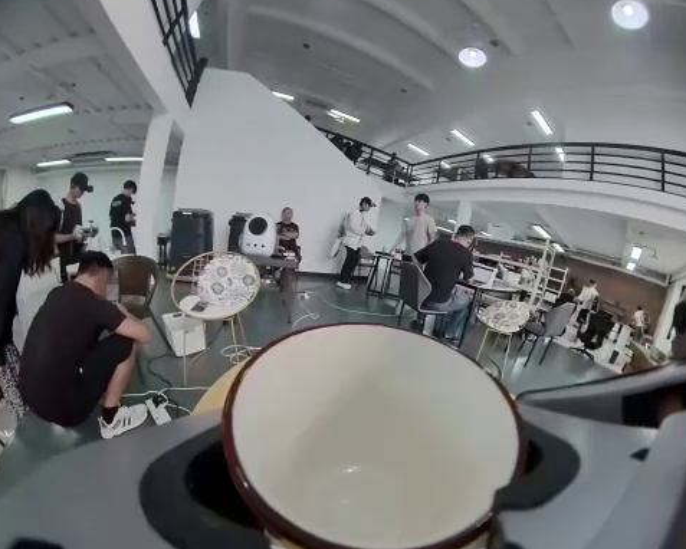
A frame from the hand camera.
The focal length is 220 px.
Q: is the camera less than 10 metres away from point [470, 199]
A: yes
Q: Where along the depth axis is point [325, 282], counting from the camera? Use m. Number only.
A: 4.10
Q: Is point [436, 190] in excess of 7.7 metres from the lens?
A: no
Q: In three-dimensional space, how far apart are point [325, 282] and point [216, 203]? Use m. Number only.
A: 2.37
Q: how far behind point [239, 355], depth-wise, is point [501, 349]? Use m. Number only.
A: 0.69
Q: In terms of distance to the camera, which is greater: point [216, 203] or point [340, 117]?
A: point [340, 117]
